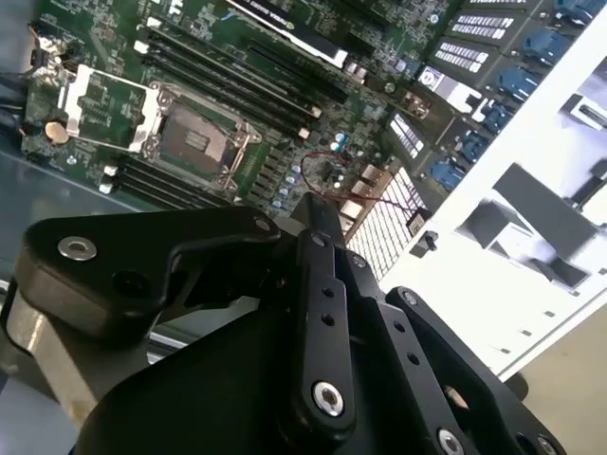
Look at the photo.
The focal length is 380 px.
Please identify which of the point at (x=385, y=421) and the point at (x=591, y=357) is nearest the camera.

I'd say the point at (x=385, y=421).

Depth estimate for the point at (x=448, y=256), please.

435 mm or so.

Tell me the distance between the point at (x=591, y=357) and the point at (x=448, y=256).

Roughly 1862 mm in a straight line.

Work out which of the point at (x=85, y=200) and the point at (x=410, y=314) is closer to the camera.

Closer: the point at (x=410, y=314)

